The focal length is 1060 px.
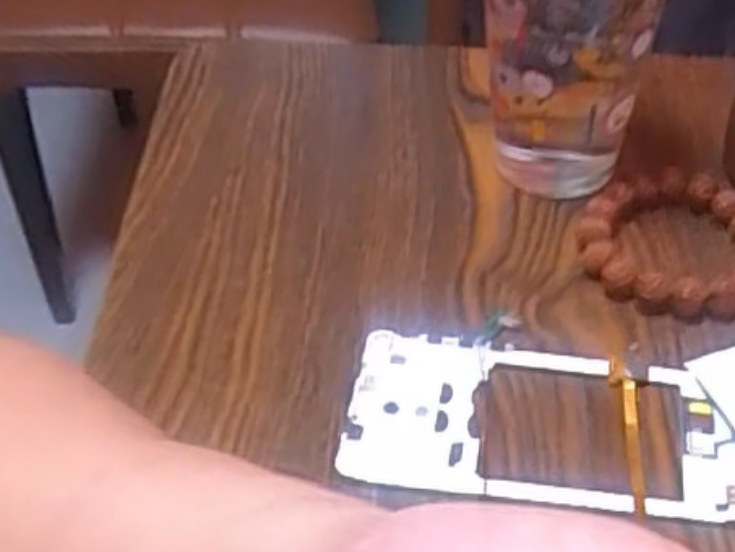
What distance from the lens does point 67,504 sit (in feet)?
0.815

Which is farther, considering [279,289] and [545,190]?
[545,190]

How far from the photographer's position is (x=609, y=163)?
0.488 m

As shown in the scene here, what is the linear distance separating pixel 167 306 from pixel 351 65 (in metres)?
0.200

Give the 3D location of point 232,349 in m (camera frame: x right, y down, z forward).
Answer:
(-0.050, 0.029, 0.422)

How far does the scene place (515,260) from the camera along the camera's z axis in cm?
45.3

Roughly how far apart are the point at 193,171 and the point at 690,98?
269 millimetres

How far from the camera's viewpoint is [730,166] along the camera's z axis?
0.477 m

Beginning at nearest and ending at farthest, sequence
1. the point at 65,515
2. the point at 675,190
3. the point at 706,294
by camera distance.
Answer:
the point at 65,515
the point at 706,294
the point at 675,190

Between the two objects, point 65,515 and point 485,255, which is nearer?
point 65,515

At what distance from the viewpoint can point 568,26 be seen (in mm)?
424

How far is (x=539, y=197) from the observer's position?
1.586 ft

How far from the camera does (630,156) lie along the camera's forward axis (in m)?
0.485

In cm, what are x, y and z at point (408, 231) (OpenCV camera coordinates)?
(1.9, -2.0, 47.0)

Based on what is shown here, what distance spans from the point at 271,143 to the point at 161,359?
0.447 feet

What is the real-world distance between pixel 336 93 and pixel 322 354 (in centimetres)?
18.8

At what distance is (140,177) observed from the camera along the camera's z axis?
0.493 metres

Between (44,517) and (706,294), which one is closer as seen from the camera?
(44,517)

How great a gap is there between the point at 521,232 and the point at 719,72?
185mm

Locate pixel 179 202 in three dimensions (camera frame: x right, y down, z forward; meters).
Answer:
(-0.079, -0.032, 0.481)

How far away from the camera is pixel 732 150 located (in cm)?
47.1

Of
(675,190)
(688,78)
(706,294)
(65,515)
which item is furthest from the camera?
(688,78)

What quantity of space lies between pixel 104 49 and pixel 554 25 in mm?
854
